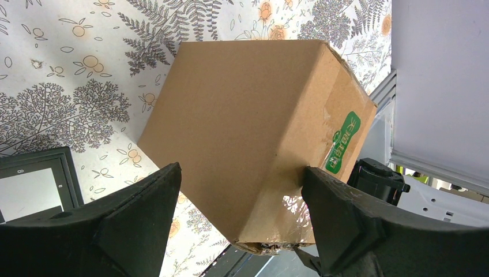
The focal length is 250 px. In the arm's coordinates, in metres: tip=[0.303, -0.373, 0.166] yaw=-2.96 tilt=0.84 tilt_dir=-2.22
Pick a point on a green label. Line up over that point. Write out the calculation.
Green label: at (342, 138)
Where the gripper would land: (242, 172)
Error right in the picture: about 0.063 m
Error up in the picture: about 0.016 m
Picture right, in the arm's axes = (cos(yaw), sin(yaw)) = (cos(-2.96), sin(-2.96)) = (-0.984, -0.181)
Picture up, in the arm's axes = (-sin(yaw), cos(yaw)) = (0.181, -0.984)
Move = error right * picture right + error up * picture up = 0.063 * (-0.984, -0.181) + 0.016 * (0.181, -0.984) = (-0.059, -0.027) m
Goal = tip + move = (0.303, -0.373) + (-0.059, -0.027) = (0.244, -0.400) m
Distance to move = sqrt((-0.059)^2 + (-0.027)^2) = 0.065 m
Lined up already (within 0.02 m)? 0.065 >= 0.02, so no
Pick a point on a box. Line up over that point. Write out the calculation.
Box: at (263, 112)
Where the gripper would land: (242, 172)
Error right in the picture: about 0.008 m
Error up in the picture: about 0.038 m
Picture right, in the arm's axes = (cos(yaw), sin(yaw)) = (cos(-2.96), sin(-2.96)) = (-0.984, -0.181)
Picture up, in the arm's axes = (-sin(yaw), cos(yaw)) = (0.181, -0.984)
Move = error right * picture right + error up * picture up = 0.008 * (-0.984, -0.181) + 0.038 * (0.181, -0.984) = (-0.001, -0.039) m
Goal = tip + move = (0.303, -0.373) + (-0.001, -0.039) = (0.302, -0.412) m
Distance to move = sqrt((-0.001)^2 + (-0.039)^2) = 0.039 m
Lined up already (within 0.02 m)? 0.039 >= 0.02, so no
